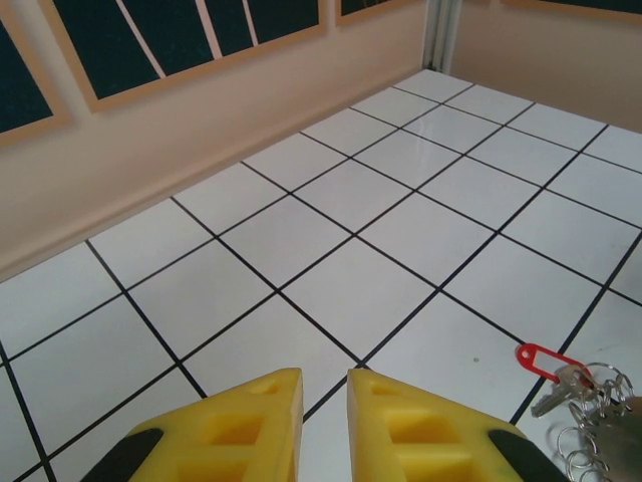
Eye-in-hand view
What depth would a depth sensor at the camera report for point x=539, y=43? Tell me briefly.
Its depth is about 611mm.
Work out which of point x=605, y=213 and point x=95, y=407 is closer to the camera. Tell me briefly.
Point x=95, y=407 is the nearer one.
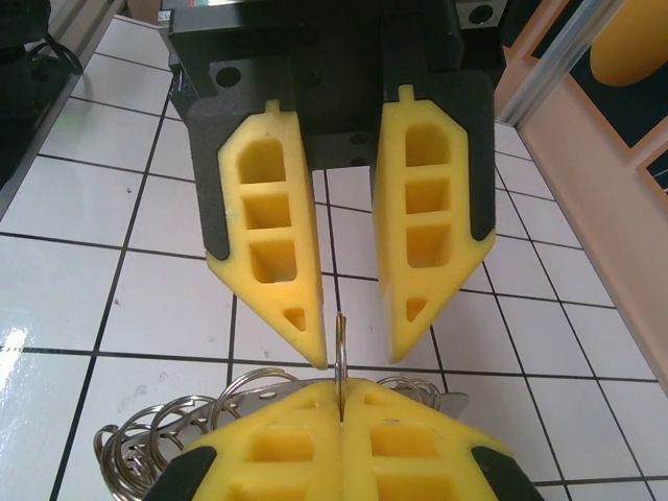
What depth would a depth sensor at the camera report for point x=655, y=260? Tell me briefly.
Its depth is about 551mm.
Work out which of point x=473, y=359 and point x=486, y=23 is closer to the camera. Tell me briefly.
Point x=486, y=23 is the nearer one.
